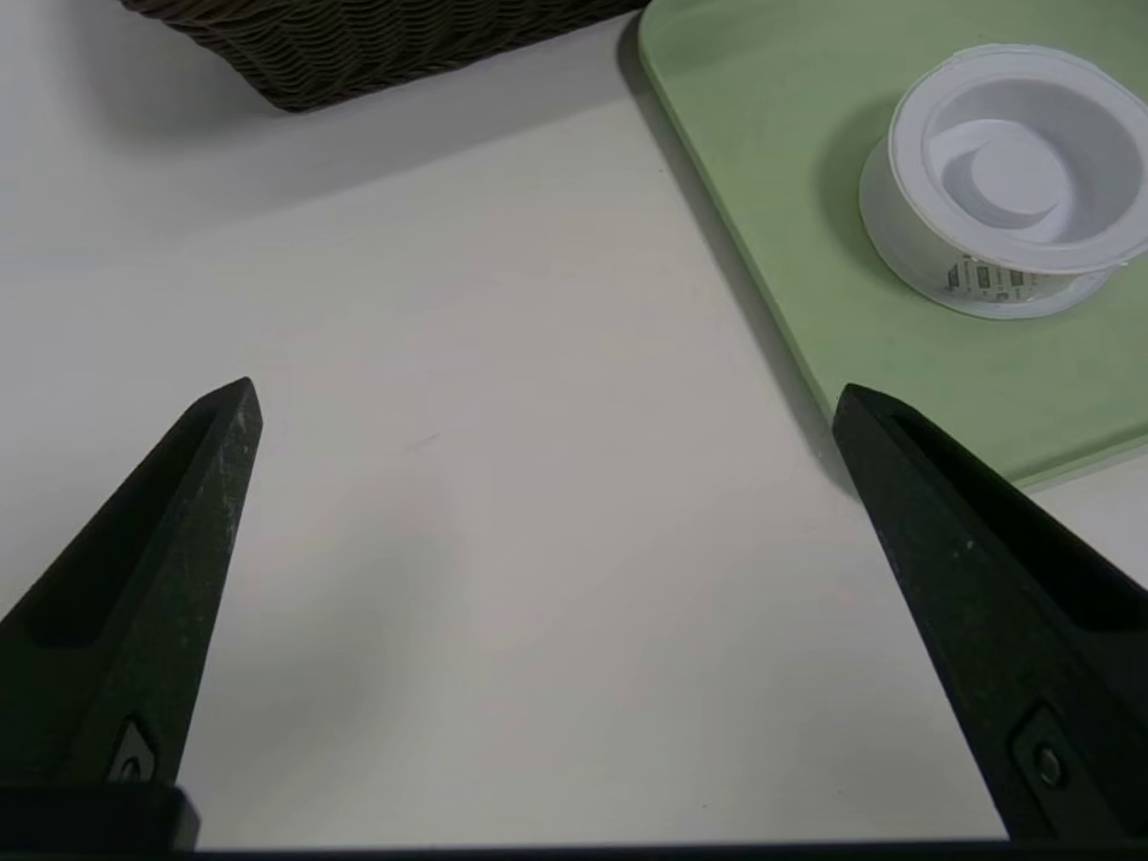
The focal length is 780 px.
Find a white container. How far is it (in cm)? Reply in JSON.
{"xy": [1023, 167], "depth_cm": 30.9}
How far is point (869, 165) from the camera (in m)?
0.334
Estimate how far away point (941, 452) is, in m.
0.103
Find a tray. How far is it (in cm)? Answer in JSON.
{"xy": [783, 71], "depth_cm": 36.0}
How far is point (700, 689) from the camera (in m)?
0.275
